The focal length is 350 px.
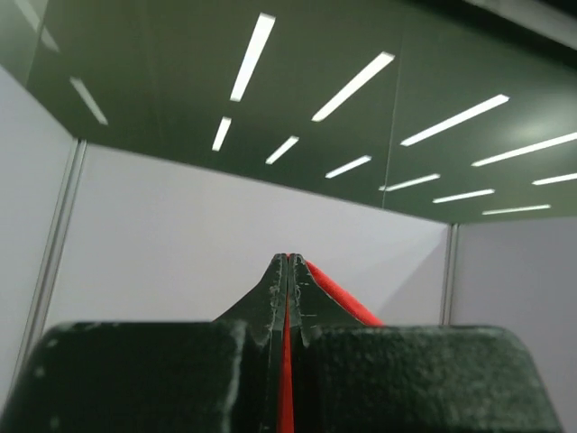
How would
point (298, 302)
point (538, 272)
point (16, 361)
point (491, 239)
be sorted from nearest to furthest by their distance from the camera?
1. point (298, 302)
2. point (16, 361)
3. point (538, 272)
4. point (491, 239)

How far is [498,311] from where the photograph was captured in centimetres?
99.6

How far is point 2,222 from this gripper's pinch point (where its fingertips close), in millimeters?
620

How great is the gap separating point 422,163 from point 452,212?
1.087ft

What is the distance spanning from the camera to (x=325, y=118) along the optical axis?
0.952 m

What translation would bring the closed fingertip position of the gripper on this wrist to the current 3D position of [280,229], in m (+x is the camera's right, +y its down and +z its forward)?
(-0.022, 0.016, 0.840)

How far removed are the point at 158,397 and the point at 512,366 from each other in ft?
0.102

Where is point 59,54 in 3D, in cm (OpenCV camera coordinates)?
(-53.1, -37.7, 80.2)

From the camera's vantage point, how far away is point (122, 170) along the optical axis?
0.865m

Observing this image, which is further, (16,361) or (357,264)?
(357,264)

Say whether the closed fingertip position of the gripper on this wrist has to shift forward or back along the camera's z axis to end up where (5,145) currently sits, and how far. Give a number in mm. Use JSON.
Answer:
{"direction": "forward", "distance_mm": 382}

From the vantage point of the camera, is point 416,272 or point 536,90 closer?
point 536,90

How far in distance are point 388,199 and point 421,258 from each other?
0.239m

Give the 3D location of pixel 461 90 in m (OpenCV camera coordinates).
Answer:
(0.435, -0.321, 0.873)

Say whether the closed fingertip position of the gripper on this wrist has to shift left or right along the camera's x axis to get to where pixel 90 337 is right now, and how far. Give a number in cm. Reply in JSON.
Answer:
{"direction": "left", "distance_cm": 1.7}

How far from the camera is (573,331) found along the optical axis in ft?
2.637

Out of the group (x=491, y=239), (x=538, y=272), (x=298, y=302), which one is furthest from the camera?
(x=491, y=239)

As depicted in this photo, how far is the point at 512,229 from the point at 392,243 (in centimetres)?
34.4

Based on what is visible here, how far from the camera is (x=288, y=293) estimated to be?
3.90 inches

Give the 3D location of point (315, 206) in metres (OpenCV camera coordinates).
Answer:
(0.076, -0.034, 1.024)

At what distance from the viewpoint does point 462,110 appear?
908mm

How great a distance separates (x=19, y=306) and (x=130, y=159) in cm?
40.1

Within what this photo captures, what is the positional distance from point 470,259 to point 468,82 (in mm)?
559

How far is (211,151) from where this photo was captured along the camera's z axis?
109.3 centimetres

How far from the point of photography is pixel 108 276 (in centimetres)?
84.8

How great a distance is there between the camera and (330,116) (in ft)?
3.110
